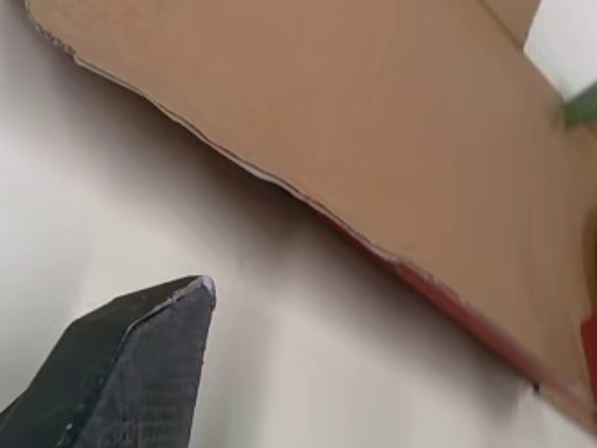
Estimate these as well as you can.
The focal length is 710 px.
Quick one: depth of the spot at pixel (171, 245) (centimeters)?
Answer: 15.4
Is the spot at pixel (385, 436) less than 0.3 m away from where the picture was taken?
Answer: Yep.
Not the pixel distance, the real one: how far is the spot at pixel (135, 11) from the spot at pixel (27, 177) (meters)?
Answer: 0.046
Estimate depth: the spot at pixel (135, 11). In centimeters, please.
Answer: 16.2
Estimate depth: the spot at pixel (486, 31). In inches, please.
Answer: 12.8
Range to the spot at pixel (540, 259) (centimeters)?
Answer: 27.2
